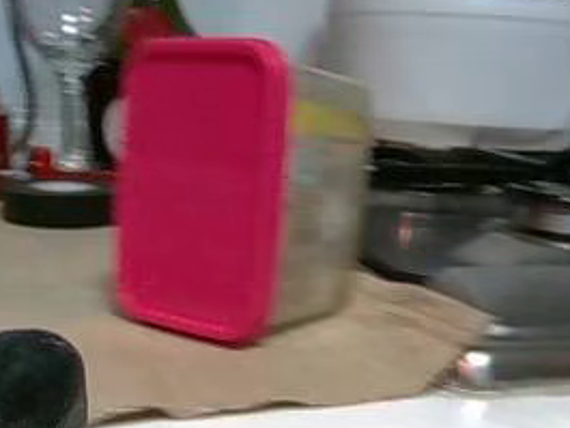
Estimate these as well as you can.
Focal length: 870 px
### Measure the pink lid for me, longest side.
About 9.1 centimetres

### What depth does the camera see the pink lid at?
About 27.3 centimetres

